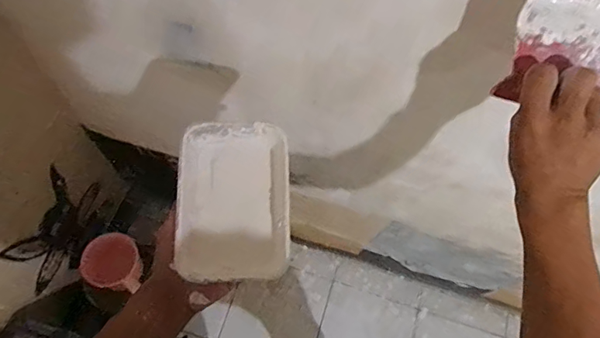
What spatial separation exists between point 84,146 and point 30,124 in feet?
0.525

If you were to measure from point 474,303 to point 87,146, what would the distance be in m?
1.262

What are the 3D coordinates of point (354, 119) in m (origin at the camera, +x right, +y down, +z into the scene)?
(0.085, -0.077, 0.693)

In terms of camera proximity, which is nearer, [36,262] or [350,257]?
[36,262]

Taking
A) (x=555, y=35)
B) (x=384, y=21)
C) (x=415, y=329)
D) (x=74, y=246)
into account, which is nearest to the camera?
(x=555, y=35)

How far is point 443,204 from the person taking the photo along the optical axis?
2.988 feet

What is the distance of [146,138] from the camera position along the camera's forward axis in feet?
4.043

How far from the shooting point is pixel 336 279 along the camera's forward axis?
4.823ft

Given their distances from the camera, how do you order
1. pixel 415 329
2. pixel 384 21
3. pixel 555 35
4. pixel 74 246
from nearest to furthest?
1. pixel 555 35
2. pixel 384 21
3. pixel 74 246
4. pixel 415 329

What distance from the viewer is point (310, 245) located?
1.536 metres

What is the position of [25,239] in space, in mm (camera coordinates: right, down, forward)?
(-624, 161, 1009)

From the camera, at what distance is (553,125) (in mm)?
376

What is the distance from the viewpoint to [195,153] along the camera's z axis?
0.500m

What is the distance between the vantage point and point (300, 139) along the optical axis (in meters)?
0.787

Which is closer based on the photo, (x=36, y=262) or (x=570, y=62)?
(x=570, y=62)

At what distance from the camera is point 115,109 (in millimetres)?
1108

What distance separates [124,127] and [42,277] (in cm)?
42.2

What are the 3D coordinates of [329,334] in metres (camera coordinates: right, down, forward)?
(0.092, 0.524, 1.406)

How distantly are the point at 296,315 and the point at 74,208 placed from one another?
733mm

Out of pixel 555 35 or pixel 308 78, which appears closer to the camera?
pixel 555 35

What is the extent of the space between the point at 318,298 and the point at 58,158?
86.6 centimetres

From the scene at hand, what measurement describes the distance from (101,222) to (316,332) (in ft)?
2.413

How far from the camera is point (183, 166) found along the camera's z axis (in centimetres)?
48.3
